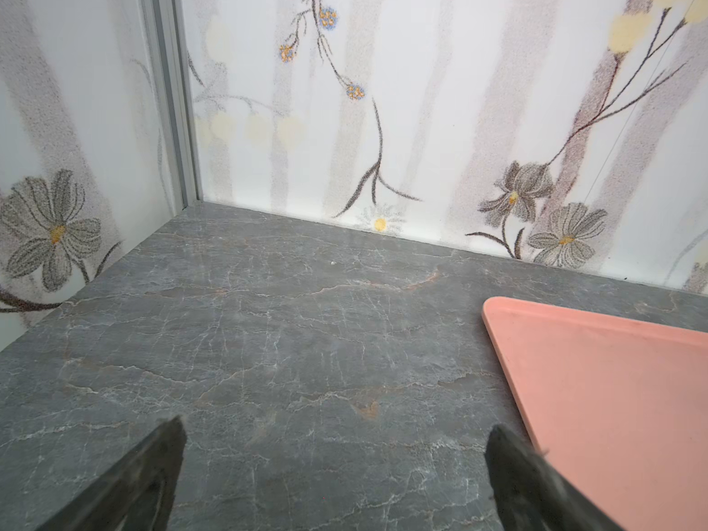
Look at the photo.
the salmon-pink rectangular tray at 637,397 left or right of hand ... right
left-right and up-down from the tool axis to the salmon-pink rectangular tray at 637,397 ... right: 27 centimetres / down: 13 centimetres
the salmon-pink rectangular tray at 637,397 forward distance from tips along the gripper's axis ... 12 centimetres
